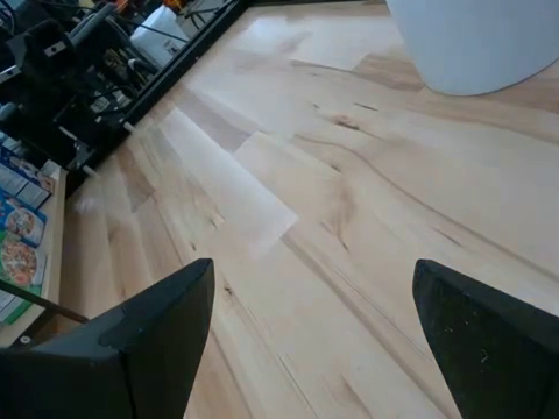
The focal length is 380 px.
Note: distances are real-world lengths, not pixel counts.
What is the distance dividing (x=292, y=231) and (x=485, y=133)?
133 mm

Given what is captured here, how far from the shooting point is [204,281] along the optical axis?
98 millimetres

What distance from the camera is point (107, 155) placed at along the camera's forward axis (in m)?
0.677

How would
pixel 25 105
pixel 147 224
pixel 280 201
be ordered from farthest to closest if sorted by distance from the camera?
pixel 25 105
pixel 147 224
pixel 280 201

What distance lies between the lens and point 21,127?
86.4 cm

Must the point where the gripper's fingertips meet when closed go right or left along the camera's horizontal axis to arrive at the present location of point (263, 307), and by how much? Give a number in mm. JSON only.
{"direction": "left", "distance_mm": 21}

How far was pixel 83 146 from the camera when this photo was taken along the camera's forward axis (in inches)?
27.61

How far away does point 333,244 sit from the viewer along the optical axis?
0.234 metres

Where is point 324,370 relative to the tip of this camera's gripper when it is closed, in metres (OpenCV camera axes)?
(0.012, 0.063, 0.080)

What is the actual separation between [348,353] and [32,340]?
11.88 inches

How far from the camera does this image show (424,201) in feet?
0.695

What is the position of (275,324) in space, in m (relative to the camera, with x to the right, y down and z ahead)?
(-0.002, 0.069, 0.226)

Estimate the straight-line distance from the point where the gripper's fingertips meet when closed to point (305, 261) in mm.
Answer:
133

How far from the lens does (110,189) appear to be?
0.564 metres

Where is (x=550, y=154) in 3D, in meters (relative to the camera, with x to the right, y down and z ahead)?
(0.133, -0.027, 0.183)

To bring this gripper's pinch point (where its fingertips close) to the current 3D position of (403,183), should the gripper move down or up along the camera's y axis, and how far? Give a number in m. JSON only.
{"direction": "up", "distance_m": 0.035}

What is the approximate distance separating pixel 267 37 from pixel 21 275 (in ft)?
1.376

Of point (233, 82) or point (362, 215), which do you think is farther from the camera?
point (233, 82)

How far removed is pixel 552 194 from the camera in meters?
0.171

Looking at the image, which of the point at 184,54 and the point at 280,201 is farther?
the point at 184,54

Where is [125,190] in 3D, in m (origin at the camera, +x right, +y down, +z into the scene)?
(-0.213, -0.027, 0.518)

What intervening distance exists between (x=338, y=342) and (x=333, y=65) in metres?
0.272

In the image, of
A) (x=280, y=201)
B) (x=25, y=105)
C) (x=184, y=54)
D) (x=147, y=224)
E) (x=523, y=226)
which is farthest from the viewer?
(x=184, y=54)

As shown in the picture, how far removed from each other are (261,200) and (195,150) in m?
0.178

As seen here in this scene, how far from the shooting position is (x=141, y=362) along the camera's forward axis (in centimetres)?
6.6

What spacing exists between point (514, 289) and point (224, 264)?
19.4 centimetres

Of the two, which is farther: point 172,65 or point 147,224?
point 172,65
